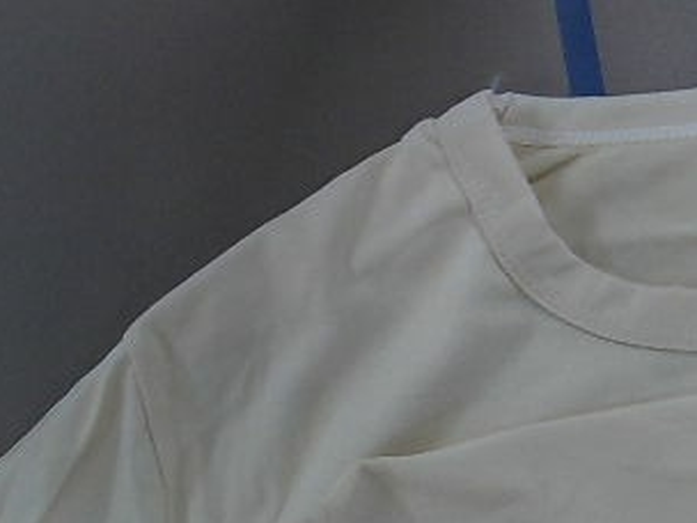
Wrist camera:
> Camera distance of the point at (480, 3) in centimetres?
It's 34.9 cm away.
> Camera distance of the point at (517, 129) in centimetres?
It's 33.3 cm away.
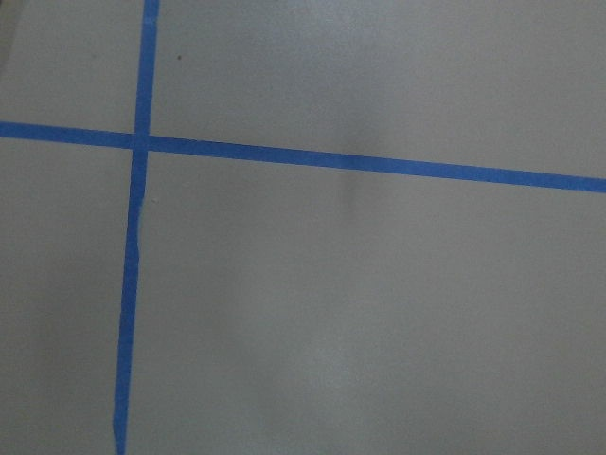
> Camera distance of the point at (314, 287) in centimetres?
It's 30.2 cm away.
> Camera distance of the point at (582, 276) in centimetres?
It's 31.7 cm away.
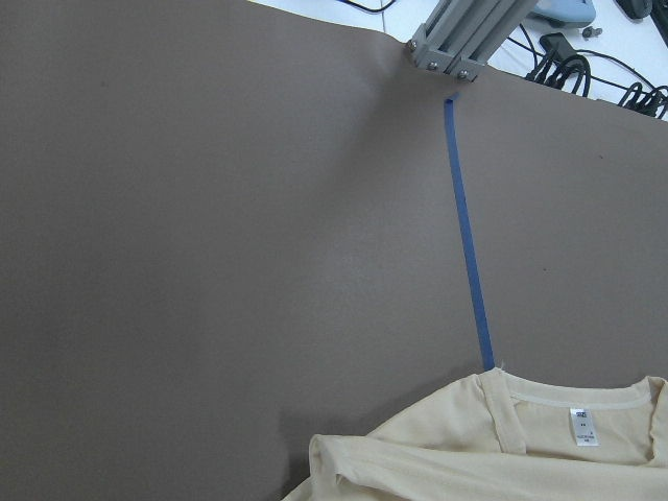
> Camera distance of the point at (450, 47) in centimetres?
It's 42.3 cm away.
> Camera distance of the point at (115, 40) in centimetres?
It's 34.3 cm away.
